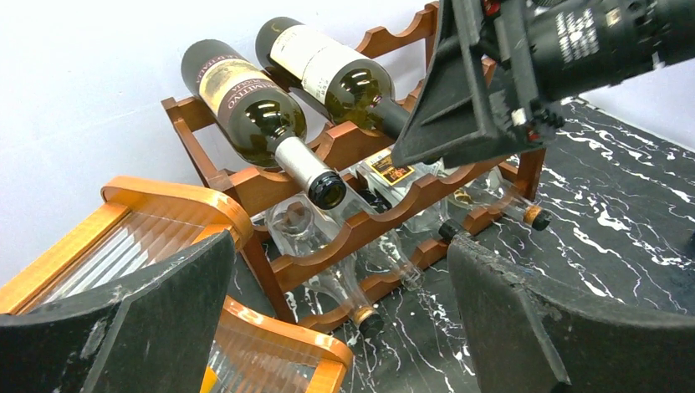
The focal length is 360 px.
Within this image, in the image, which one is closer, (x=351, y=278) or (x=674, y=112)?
(x=351, y=278)

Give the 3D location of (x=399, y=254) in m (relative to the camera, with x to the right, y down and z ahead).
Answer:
(0.069, 0.077, 0.479)

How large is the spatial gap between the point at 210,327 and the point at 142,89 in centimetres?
47.4

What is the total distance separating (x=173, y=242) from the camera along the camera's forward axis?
199 mm

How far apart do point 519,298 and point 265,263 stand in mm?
271

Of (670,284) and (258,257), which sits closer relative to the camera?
(258,257)

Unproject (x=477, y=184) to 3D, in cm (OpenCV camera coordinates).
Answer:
(21.1, -2.0, 59.1)

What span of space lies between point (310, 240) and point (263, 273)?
0.524 ft

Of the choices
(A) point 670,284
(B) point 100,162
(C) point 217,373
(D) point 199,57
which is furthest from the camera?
(B) point 100,162

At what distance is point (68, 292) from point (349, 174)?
48.0cm

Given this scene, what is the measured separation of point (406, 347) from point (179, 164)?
42.9cm

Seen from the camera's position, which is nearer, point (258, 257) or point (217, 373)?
point (217, 373)

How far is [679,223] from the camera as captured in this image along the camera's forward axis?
500 millimetres

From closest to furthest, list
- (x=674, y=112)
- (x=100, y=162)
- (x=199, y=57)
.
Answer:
(x=199, y=57) < (x=100, y=162) < (x=674, y=112)

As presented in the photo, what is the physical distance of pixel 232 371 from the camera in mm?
279

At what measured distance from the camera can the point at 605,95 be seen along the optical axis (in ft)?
2.551

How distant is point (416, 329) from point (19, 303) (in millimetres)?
380

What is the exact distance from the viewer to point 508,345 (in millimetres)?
95

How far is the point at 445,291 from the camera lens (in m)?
0.476

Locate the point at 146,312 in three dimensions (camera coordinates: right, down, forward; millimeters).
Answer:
(-48, 28, 86)

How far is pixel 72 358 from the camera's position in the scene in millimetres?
63

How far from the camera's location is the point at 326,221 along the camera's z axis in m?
0.500

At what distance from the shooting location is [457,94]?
0.227 m
